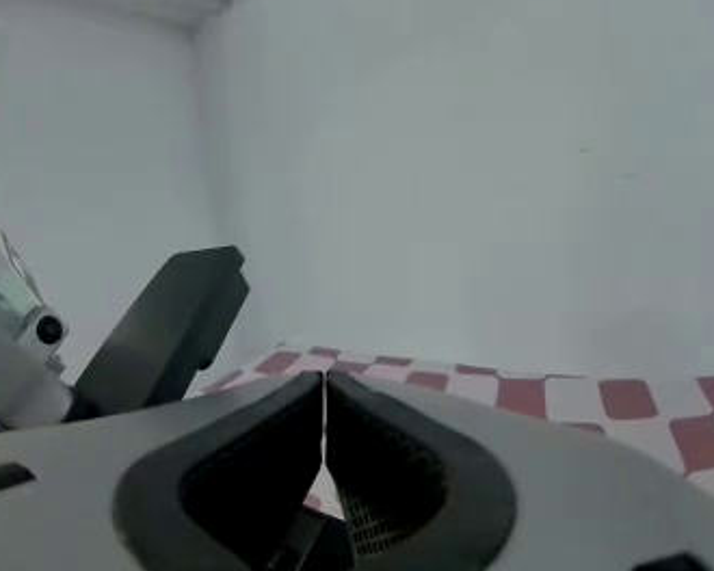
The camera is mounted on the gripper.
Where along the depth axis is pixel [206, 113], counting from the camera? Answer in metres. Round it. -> 1.35 metres
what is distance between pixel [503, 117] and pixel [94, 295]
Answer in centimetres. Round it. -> 157 centimetres
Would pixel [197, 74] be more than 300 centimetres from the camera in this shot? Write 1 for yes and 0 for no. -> 0
